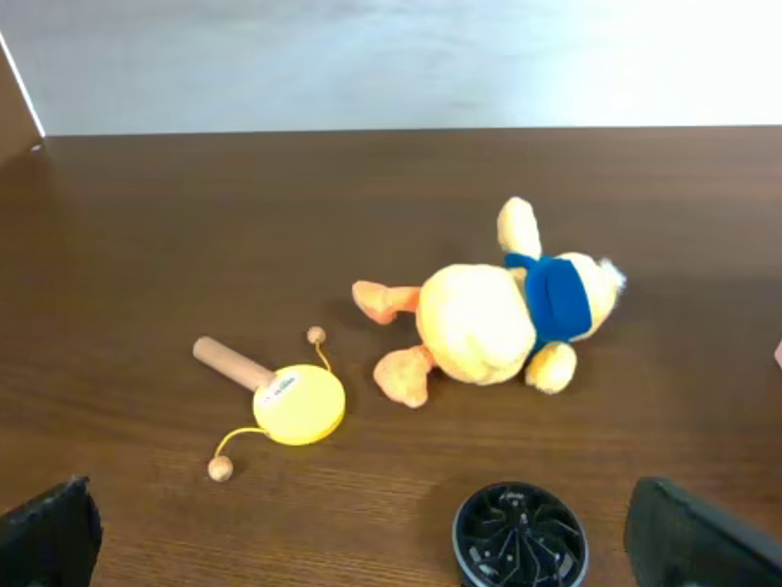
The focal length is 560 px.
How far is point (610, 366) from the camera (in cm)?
31.7
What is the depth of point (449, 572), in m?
0.24
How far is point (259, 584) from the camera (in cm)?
23.9
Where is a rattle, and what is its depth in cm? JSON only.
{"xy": [297, 394], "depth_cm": 30.7}
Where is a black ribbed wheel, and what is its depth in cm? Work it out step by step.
Position in the image: (520, 537)
Opposite edges: (454, 550), (587, 550)
Size in the image = 587 - 454 = 133 px
Physical size ≈ 5.1 cm
Distance = focal length × physical size / size in the image = 560 × 5.1 / 133 = 21.5 cm
